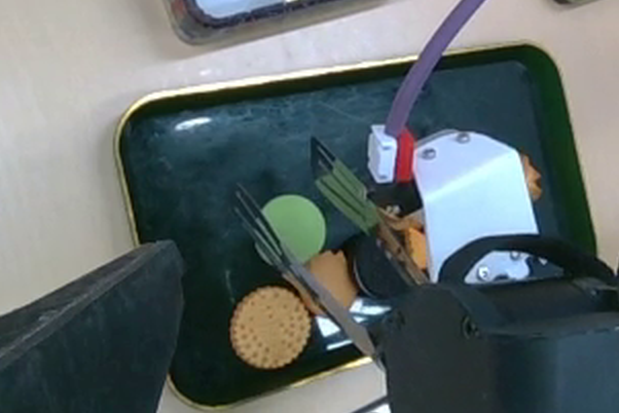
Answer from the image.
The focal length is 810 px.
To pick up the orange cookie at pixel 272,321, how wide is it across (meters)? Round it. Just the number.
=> 0.05
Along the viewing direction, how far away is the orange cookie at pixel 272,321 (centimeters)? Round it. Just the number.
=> 48
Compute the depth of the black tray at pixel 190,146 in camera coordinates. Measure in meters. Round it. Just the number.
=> 0.47
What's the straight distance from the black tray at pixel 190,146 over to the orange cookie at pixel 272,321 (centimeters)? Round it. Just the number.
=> 11
